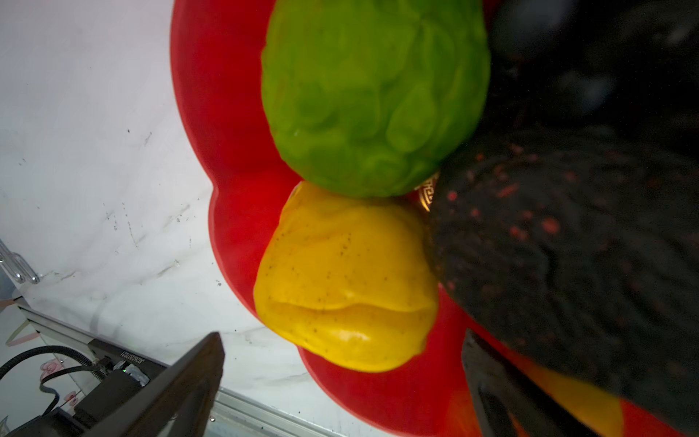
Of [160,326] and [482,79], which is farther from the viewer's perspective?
[160,326]

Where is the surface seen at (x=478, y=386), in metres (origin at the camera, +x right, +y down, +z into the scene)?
(0.048, 0.058, 0.086)

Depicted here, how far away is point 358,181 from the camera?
0.07 m

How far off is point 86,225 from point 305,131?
321 mm

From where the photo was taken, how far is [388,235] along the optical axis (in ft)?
0.25

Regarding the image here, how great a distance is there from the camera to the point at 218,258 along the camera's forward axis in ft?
0.41

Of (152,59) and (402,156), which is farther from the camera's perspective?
(152,59)

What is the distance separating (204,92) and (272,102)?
0.154ft

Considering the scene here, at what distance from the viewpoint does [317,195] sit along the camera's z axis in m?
0.09

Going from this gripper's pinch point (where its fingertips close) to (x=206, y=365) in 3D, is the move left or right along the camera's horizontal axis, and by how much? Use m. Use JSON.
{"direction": "left", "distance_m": 0.047}

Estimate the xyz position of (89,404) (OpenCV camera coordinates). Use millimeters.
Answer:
(-321, 231, 312)

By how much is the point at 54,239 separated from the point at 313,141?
0.41 m

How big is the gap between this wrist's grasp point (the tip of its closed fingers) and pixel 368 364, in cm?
2.1

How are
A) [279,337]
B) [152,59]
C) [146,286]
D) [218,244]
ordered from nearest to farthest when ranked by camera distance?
[218,244] → [152,59] → [279,337] → [146,286]

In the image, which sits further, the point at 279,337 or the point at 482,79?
the point at 279,337

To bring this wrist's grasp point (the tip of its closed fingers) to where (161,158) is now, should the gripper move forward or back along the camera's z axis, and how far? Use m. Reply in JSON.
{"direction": "forward", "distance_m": 0.087}

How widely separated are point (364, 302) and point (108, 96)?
22.5cm

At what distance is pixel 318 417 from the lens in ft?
0.85

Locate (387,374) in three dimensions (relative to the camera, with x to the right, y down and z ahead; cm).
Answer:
(2.6, 8.7, 13.8)

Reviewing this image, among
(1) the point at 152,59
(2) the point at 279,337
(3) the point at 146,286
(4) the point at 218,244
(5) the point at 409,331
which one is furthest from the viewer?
(3) the point at 146,286

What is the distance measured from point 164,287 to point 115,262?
0.07 meters

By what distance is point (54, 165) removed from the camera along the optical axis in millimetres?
231

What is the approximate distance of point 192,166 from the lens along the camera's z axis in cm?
17.5

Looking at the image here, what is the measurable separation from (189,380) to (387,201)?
0.08 m

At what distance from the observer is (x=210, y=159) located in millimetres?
104

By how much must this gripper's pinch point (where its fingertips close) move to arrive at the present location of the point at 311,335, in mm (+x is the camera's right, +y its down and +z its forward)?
(-10, -13, -16)

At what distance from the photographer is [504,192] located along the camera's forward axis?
50 millimetres
